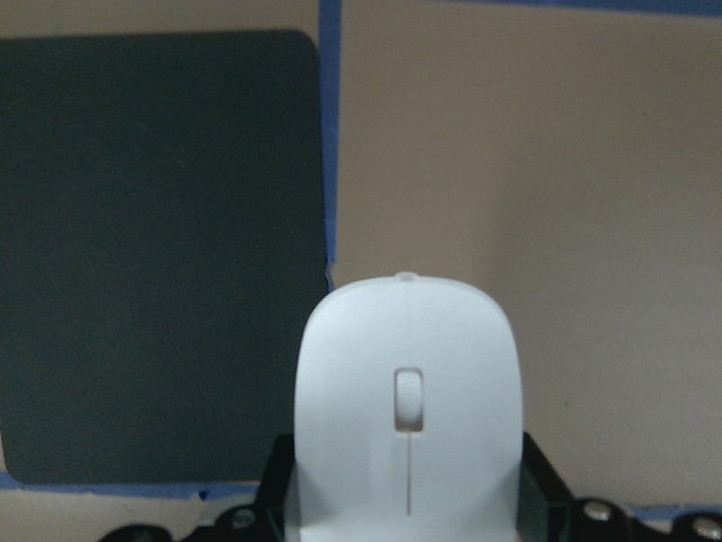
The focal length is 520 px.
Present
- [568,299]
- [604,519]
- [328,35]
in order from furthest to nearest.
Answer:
[568,299], [328,35], [604,519]

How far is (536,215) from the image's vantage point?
244 millimetres

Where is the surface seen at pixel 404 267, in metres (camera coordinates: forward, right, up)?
(0.248, 0.019, 0.002)

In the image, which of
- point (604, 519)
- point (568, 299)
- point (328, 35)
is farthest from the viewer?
point (568, 299)

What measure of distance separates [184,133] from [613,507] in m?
0.21

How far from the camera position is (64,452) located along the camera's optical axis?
26.1cm

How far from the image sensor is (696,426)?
261mm

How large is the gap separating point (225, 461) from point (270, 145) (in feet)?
0.51

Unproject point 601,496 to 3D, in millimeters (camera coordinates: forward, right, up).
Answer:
(267, 122, -115)

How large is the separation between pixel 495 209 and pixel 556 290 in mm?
49

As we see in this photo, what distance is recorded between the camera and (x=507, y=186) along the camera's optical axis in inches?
9.54

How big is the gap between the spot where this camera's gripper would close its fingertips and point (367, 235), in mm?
114

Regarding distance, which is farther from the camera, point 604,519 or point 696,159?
point 696,159

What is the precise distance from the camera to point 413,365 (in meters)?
0.14

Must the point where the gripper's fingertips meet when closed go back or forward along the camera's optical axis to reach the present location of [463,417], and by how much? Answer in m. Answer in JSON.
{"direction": "back", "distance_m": 0.022}

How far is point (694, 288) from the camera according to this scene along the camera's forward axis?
0.819 feet

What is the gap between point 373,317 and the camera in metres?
0.14

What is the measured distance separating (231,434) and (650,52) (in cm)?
26.3

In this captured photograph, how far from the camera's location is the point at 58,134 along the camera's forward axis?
23.6 cm

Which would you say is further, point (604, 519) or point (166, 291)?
point (166, 291)

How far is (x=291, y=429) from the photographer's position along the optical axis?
25.9 cm

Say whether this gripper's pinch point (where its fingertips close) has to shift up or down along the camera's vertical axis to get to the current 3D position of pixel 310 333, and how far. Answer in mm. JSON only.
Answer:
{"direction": "up", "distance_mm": 41}

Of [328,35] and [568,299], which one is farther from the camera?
[568,299]

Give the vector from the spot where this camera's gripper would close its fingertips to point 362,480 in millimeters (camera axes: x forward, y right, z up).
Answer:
(-22, -12, 3)

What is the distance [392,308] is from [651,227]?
17.0 centimetres

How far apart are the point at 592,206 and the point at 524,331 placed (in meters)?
0.07

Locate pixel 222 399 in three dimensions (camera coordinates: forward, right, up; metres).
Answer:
(0.256, -0.069, -0.063)
